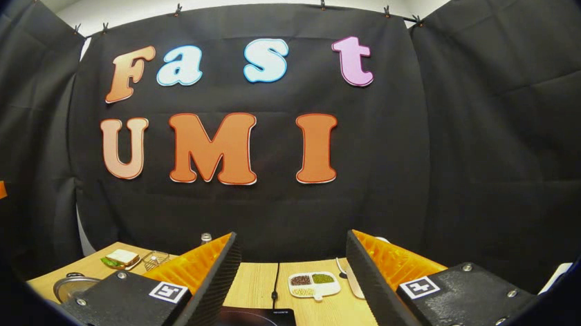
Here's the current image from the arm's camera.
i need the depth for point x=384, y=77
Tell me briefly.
That's 88.0 centimeters.
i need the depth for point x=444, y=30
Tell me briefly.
That's 70.3 centimeters.
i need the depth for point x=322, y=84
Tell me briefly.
That's 84.7 centimeters.
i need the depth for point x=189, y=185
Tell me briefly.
That's 82.2 centimeters.
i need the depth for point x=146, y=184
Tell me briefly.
That's 80.7 centimeters.
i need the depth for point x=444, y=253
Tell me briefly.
That's 76.8 centimeters.
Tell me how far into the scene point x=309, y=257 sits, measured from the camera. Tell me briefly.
Somewhere near 88.5 centimeters.
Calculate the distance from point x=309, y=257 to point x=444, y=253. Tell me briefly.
It comes to 64.8 centimeters.
